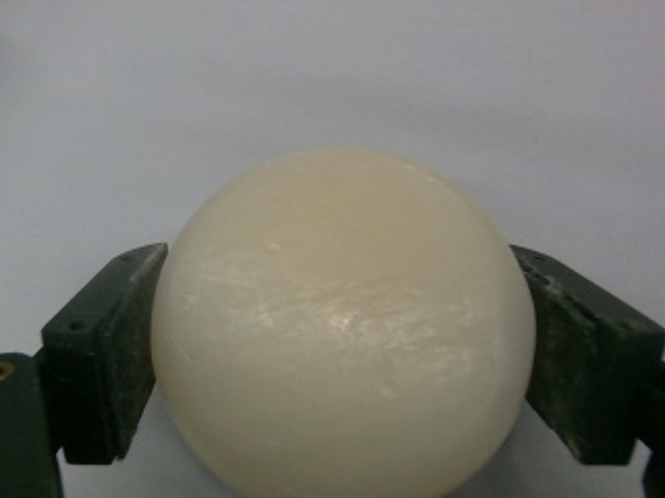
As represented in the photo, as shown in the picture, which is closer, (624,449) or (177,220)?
(624,449)

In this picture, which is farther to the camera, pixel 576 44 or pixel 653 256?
pixel 576 44

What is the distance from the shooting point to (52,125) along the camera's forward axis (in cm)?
13.1

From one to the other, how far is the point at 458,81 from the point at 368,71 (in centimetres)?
2.6

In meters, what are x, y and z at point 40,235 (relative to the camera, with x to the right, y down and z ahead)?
(-0.079, -0.004, 0.115)

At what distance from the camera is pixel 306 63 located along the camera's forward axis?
0.450 feet

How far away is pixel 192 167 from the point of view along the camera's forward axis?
122 mm

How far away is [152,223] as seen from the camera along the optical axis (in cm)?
11.5

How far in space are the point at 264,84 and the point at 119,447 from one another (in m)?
0.106

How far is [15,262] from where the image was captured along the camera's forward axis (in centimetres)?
11.2

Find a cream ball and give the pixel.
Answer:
(343, 333)

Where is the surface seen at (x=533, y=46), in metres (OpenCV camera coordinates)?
(0.058, -0.059, 0.137)

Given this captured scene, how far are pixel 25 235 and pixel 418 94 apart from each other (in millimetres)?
116

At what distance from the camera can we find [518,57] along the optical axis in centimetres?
13.5

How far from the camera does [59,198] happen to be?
120mm

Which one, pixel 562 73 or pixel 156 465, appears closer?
pixel 156 465

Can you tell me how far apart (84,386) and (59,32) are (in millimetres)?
142

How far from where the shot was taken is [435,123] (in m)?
0.126
